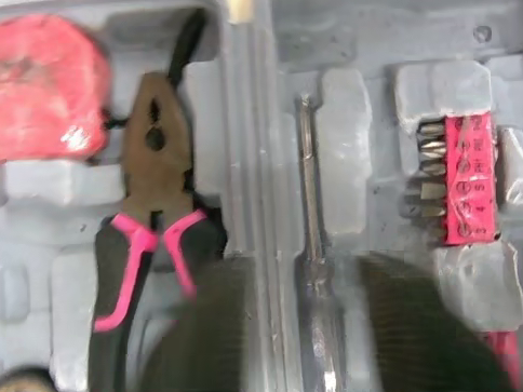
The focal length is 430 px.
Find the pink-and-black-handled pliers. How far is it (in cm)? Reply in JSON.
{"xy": [156, 151], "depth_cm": 16.1}
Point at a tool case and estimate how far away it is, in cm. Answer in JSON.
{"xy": [391, 52], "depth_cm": 17.0}
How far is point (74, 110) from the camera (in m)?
0.161
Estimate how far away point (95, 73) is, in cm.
16.3
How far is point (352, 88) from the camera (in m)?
0.161
